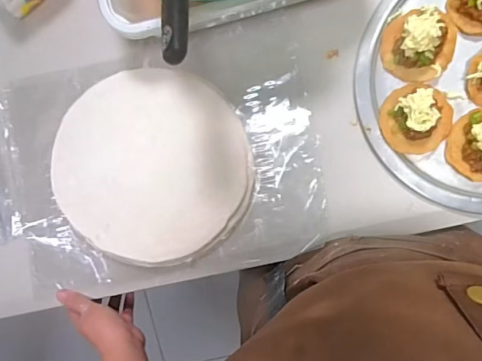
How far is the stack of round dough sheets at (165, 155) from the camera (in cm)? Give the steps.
Edge pixels: (50, 166), (254, 167)
Real size ≈ 25.8 cm
Apparent size = √((254 - 50)² + (167 - 166)²) = 204 px
Focal length ≈ 430 px
Depth = focal length · real size / apparent size = 430 · 25.8 / 204 = 54.4 cm
